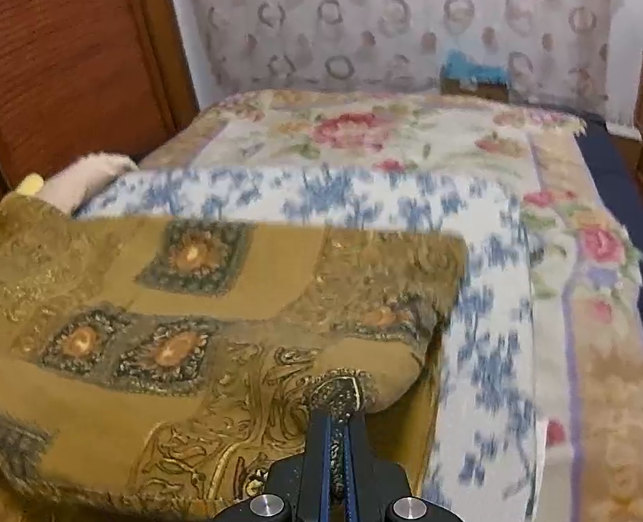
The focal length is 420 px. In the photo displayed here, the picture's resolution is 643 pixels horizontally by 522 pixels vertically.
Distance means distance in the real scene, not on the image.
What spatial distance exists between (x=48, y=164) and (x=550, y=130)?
151.9 cm

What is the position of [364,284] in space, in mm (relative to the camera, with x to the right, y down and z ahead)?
(33, 18, 325)

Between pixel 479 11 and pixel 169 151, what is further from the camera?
pixel 479 11

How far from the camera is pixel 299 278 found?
34.8cm

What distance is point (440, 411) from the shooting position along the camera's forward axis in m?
0.25

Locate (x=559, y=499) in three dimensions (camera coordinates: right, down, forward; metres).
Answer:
(0.289, 0.279, 0.391)

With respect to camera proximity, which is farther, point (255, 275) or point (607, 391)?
point (607, 391)

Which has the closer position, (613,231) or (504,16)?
(613,231)

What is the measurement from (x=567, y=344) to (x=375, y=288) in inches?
17.45

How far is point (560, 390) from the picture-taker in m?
0.52

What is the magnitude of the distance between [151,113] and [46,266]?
3.918 feet

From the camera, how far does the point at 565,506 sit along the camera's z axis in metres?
0.38

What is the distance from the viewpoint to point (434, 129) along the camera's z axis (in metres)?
1.25

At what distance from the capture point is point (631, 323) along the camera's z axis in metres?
0.58

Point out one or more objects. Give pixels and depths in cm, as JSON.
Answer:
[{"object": "blue-and-white flowered sheet", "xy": [344, 195], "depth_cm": 45.8}, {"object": "floral-print cover", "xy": [481, 188], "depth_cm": 44.2}]

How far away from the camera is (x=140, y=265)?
38.8 cm

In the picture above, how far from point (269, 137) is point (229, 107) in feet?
1.12

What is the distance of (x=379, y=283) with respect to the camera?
32.3cm
